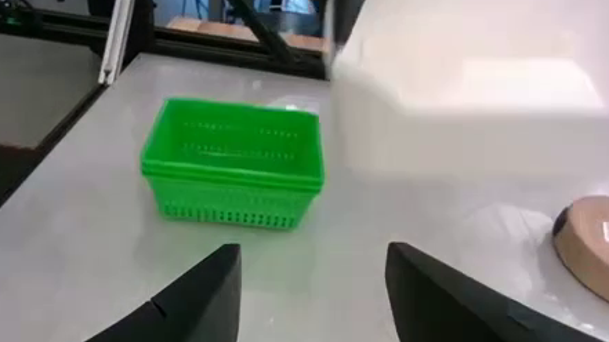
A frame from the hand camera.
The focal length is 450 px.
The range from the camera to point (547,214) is 49.9 cm.
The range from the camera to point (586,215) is 44.5 cm.
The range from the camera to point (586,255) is 41.0 cm.
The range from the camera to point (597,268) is 40.1 cm.
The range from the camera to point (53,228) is 37.2 cm.
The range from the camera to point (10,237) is 35.5 cm.
